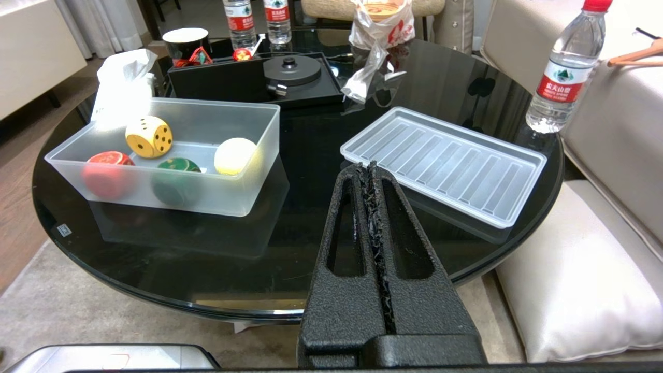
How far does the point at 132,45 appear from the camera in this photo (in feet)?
6.876

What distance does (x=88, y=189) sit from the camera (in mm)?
439

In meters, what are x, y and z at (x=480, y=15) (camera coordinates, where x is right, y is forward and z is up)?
(0.833, 1.877, 0.972)

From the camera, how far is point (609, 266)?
0.708 m

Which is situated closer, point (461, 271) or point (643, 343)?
point (461, 271)

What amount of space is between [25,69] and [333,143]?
60.66 inches

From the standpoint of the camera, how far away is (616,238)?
2.511 feet

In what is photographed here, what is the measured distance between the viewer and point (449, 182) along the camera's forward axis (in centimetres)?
48.1

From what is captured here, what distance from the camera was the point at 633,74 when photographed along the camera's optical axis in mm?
767

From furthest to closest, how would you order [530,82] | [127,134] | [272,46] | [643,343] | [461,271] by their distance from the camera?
[530,82] → [272,46] → [643,343] → [127,134] → [461,271]

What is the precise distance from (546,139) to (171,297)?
60.9 centimetres

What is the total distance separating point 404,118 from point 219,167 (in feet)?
1.113

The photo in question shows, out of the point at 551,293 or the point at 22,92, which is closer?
the point at 551,293

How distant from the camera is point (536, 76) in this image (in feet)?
3.693

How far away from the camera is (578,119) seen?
953 mm

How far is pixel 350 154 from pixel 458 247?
0.208 metres

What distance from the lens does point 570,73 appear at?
501mm

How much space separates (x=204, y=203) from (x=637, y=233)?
93.9cm

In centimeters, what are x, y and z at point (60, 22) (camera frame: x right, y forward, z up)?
(-124.4, 150.7, 75.1)

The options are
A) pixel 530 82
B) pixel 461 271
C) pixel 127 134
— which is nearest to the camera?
pixel 461 271

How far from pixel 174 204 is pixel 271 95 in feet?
1.038

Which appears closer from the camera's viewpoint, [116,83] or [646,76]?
[116,83]

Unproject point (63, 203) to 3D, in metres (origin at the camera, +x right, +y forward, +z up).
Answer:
(-0.374, 0.458, -0.022)
